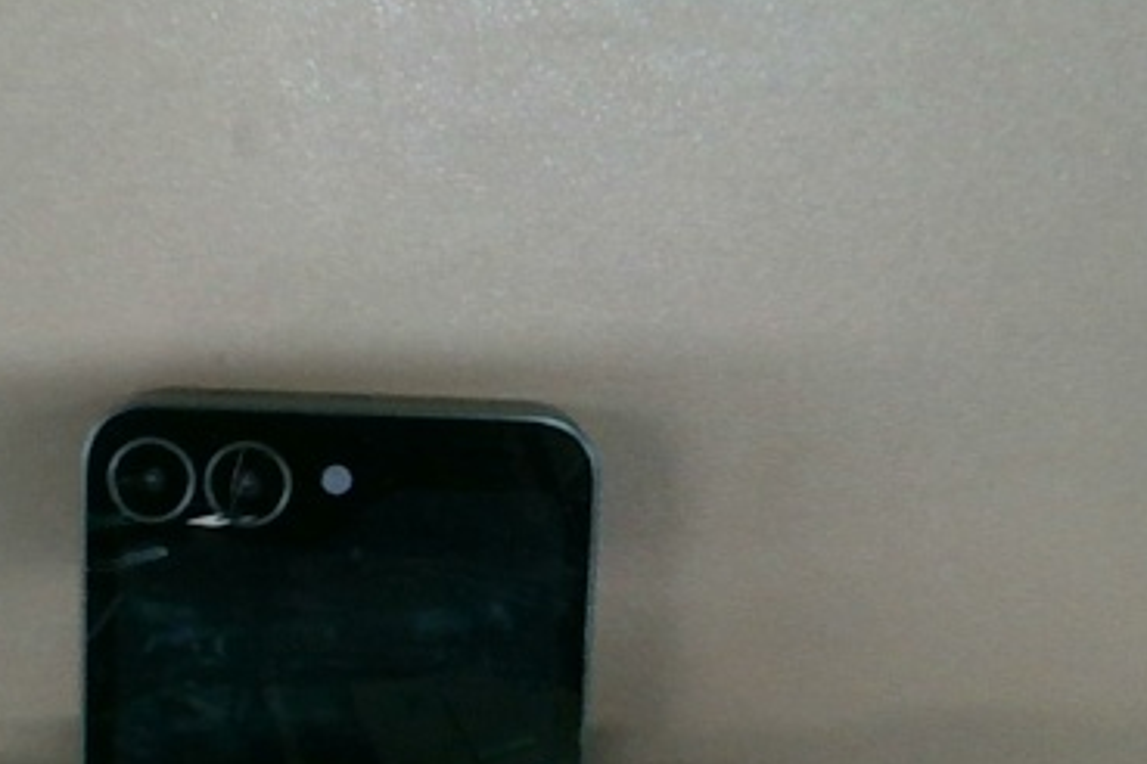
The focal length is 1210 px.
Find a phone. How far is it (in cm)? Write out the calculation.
Location: (337, 585)
Edge pixels: (85, 672), (582, 686)
Size in the image = sqrt((582 - 85)^2 + (686 - 672)^2) = 497 px
True size ≈ 6.8 cm
Depth = focal length * true size / size in the image = 1210 * 6.8 / 497 = 16.6 cm
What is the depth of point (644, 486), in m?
0.178
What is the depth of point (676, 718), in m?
0.182
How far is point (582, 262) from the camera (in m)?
0.174
